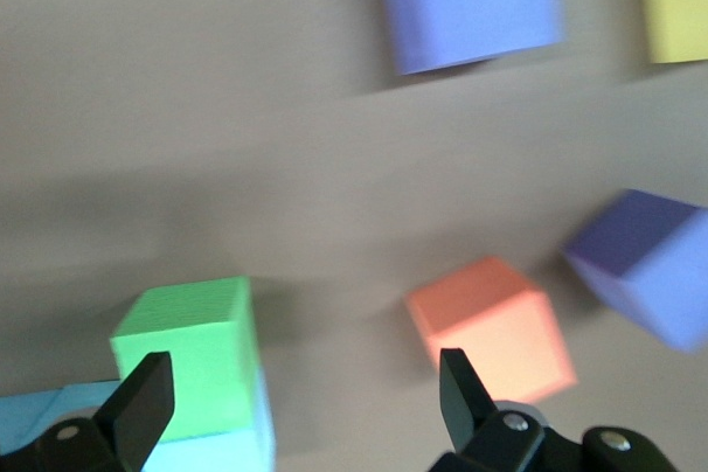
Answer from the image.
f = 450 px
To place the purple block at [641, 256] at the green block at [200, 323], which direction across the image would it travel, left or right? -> left
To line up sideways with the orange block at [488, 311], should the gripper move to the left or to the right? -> right
